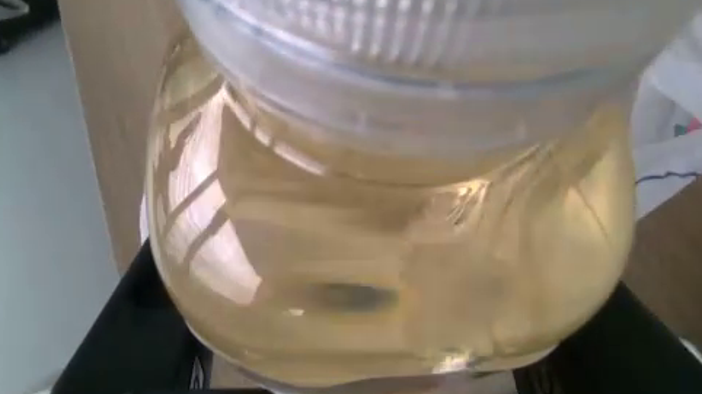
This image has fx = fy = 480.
Q1. how far away is pixel x=105, y=274 from the camera in this shot
Give it in inches.
A1. 43.3 in

Q2. Looking at this photo, what's the depth of pixel x=10, y=320, in inches?
A2. 42.3 in

Q3. Between pixel x=12, y=250 and pixel x=130, y=106, which is further from where the shot was taken?
A3. pixel x=12, y=250

Q4. How far is pixel x=60, y=275 from where the picture was taken, in inches?
A4. 43.7 in

Q5. camera to pixel x=75, y=147 distance pls
Give it in inches.
A5. 49.7 in

Q6. How far is pixel x=83, y=212 from me, looking through this camera, in inches?
A6. 46.2 in

Q7. What's the straight distance from pixel x=75, y=147 over to pixel x=12, y=250, in inches?
A7. 12.5 in

